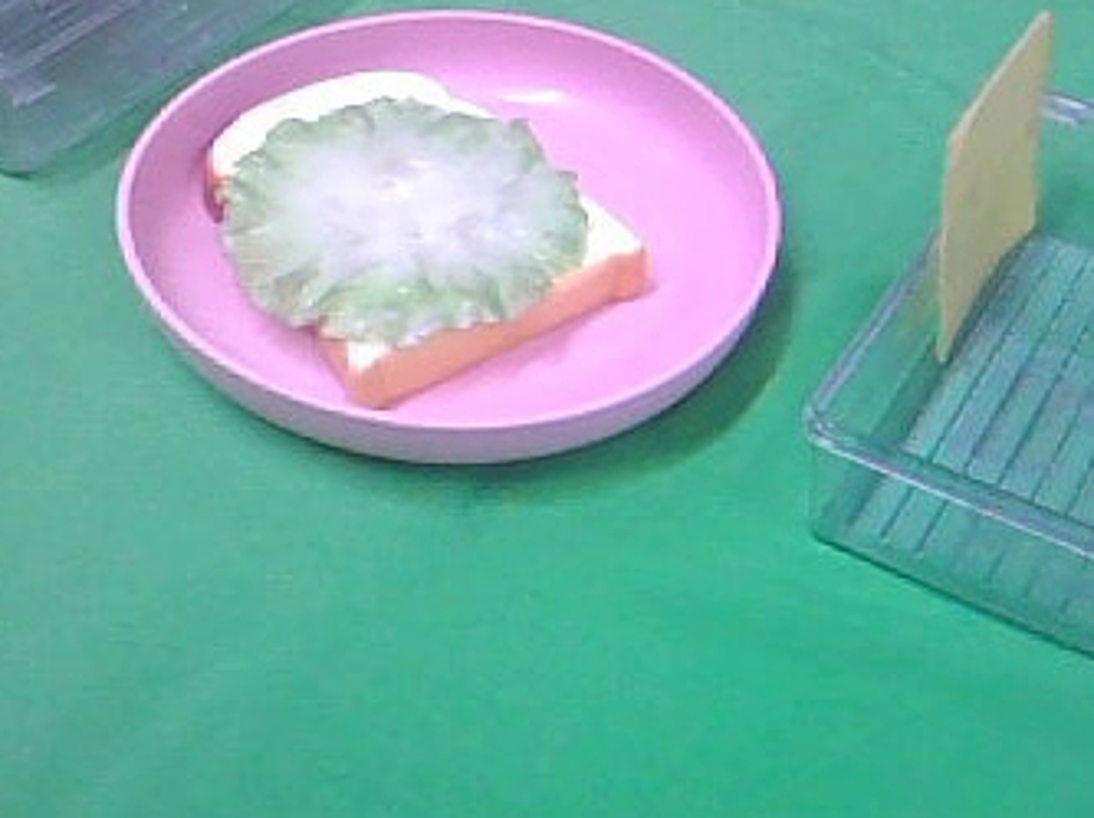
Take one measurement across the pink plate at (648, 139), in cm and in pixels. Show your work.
Actual size ~ 19.9 cm
Edge pixels: (119, 236), (776, 236)
Size in pixels = 776 - 119 = 657 px
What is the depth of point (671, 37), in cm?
63.9
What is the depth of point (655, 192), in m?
0.562
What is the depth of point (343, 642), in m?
0.435
